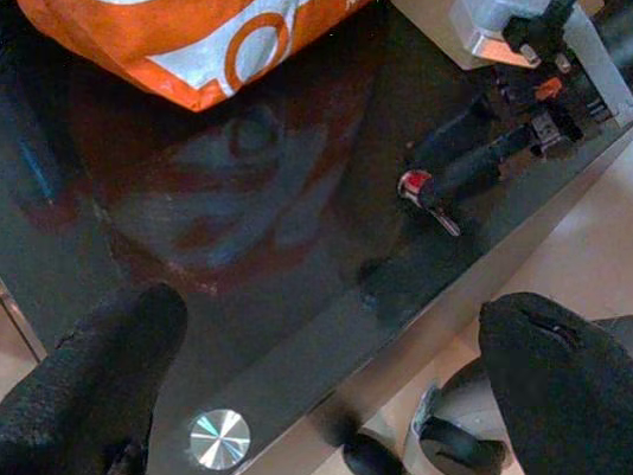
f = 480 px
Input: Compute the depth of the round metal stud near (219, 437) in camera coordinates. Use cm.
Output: Depth: 23.0 centimeters.
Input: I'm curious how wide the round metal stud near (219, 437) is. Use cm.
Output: I'd say 2.9 centimeters.
